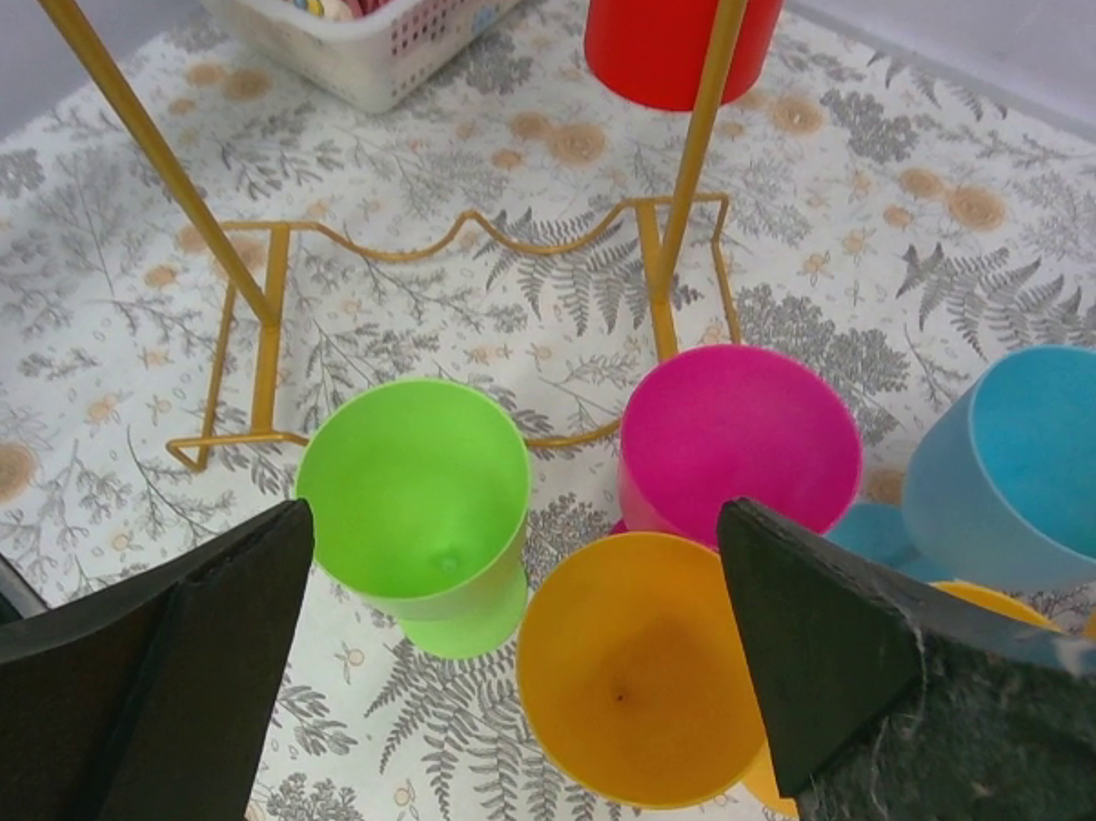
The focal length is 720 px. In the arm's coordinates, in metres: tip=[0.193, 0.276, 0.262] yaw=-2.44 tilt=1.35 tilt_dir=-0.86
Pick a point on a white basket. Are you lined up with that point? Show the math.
White basket: at (370, 60)
Going straight down, the gripper lands at: (532, 614)
Error right in the picture ≈ -0.110 m
Error up in the picture ≈ 0.394 m
Picture right, in the arm's axes = (cos(yaw), sin(yaw)) = (cos(-2.44), sin(-2.44)) = (-0.764, -0.645)
Picture up, in the arm's axes = (-sin(yaw), cos(yaw)) = (0.645, -0.764)
Move = error right × picture right + error up × picture up = -0.110 × (-0.764, -0.645) + 0.394 × (0.645, -0.764) = (0.338, -0.230) m
Target = tip + move = (0.193, 0.276) + (0.338, -0.230) = (0.531, 0.046) m
Distance to move = √(0.338² + (-0.230)²) = 0.409 m
Lined up (within 0.02 m)? 0.409 ≥ 0.02, so no
